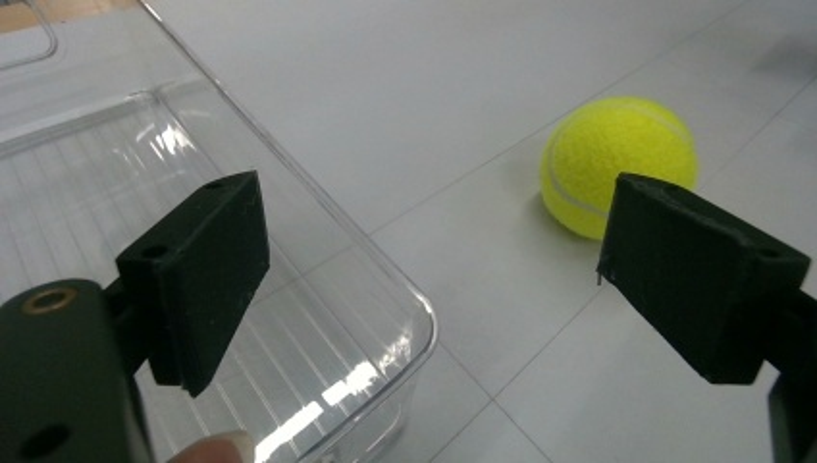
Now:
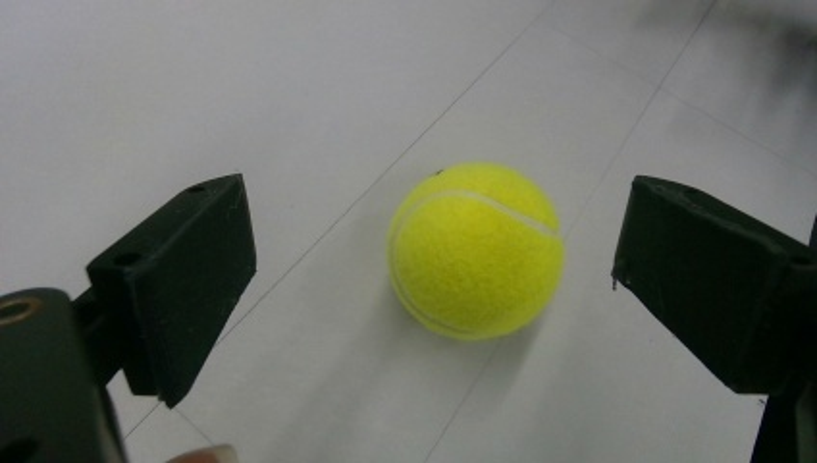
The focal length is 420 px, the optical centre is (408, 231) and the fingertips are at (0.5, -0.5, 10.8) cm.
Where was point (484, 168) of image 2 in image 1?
[633, 97]
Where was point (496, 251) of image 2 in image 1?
[645, 138]
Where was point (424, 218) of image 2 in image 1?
[585, 120]
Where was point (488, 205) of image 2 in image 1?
[639, 110]
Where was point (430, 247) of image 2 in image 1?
[590, 137]
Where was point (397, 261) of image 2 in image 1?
[556, 157]
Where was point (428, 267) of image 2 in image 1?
[586, 151]
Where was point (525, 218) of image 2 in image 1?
[668, 123]
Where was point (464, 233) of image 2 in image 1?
[620, 125]
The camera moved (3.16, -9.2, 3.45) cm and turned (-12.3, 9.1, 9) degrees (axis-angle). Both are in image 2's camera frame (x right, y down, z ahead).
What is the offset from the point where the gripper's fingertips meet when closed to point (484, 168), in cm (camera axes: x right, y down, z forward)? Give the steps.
Match in image 1: (633, 97)
Lens distortion: small
Corrected for the turn = (633, 97) rotated by (12.3, -9.1, -9) degrees = (541, -29)
Shift in y = -29 - 168 = -197 px
Pixels from centre = -29 - 231 = -260 px
Depth = (focal length × move down - pixels from centre × move ahead) / shift = (420 × (-9.2) - (-260) × 3.45) / (-197) = (-3864 - (-897)) / (-197) = -2967 / (-197) = 15.1 cm
Right of the camera = (x - centre x) × depth / focal length = (484 - 408) × 15.1 / 420 = 2.7 cm
Down from the camera = (y - centre y) × depth / focal length = (168 - 231) × 15.1 / 420 = -2.3 cm
Offset = (right, down, depth) - fingertips = (2.7, -2.3, 15.1) - (0.5, -0.5, 10.8) = (2.2, -1.8, 4.3) cm
Would closing now pinch that exact spot? no
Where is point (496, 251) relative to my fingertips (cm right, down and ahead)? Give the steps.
Match in image 1: (645, 138)
Lens distortion: small
Corrected for the turn = (645, 138) rotated by (12.3, -9.1, -9) degrees = (555, 16)
Shift in y = 16 - 251 = -235 px
Pixels from centre = 16 - 231 = -215 px
Depth = (focal length × move down - pixels from centre × move ahead) / shift = (420 × (-9.2) - (-215) × 3.45) / (-235) = (-3864 - (-741.75)) / (-235) = -3122.25 / (-235) = 13.3 cm
Right of the camera = (x - centre x) × depth / focal length = (496 - 408) × 13.3 / 420 = 2.8 cm
Down from the camera = (y - centre y) × depth / focal length = (251 - 231) × 13.3 / 420 = 0.6 cm
Offset = (right, down, depth) - fingertips = (2.8, 0.6, 13.3) - (0.5, -0.5, 10.8) = (2.3, 1.1, 2.5) cm
Would closing now pinch that exact spot? no
